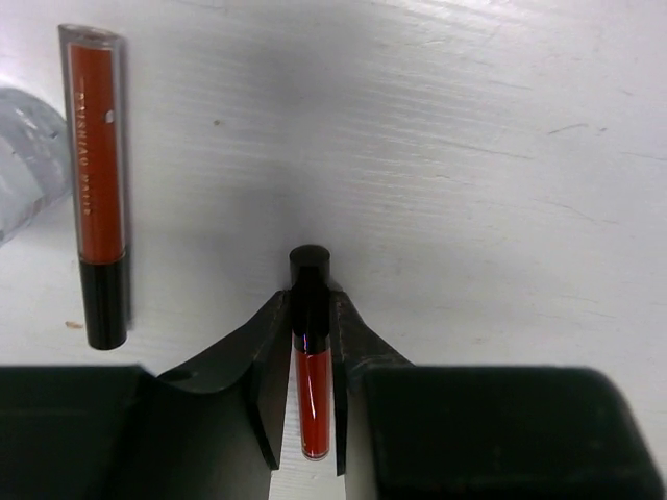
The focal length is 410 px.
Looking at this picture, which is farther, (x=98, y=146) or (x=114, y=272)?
(x=114, y=272)

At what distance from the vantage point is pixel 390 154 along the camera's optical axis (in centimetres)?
12.2

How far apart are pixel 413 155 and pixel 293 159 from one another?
3.6 cm

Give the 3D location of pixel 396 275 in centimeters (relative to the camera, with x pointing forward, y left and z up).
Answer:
(14.5, -2.5, -0.8)

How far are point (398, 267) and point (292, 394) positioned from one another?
7.6 centimetres

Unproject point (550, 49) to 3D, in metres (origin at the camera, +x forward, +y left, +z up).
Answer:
(0.108, -0.060, 0.054)

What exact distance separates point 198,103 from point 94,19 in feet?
0.103

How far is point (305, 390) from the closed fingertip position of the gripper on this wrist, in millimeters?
37

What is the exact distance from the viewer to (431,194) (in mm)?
129

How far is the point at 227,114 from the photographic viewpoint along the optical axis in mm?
116

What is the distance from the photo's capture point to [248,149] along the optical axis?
0.121 metres

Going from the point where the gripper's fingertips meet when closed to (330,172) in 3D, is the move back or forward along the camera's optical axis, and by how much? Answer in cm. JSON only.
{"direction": "back", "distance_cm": 2.4}

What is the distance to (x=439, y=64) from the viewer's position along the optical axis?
0.109 metres

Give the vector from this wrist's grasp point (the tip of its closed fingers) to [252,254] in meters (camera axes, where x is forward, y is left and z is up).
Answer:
(-0.009, 0.020, 0.016)

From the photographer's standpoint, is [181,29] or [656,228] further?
[656,228]

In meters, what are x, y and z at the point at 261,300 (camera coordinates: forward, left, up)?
(0.151, 0.024, -0.017)

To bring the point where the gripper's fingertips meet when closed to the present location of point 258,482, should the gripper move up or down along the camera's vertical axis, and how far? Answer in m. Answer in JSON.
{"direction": "down", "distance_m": 0.030}

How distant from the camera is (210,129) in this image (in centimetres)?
11.8

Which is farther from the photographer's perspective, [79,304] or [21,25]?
[79,304]

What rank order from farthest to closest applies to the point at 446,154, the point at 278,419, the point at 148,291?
1. the point at 148,291
2. the point at 446,154
3. the point at 278,419

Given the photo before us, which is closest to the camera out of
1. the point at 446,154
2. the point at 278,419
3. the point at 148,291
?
the point at 278,419

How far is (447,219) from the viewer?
0.134m

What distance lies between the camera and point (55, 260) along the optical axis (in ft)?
0.466

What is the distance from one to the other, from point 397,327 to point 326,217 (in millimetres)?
55

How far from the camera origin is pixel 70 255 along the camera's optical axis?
0.141 meters

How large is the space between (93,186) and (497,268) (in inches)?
5.23

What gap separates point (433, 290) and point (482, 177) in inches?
1.74
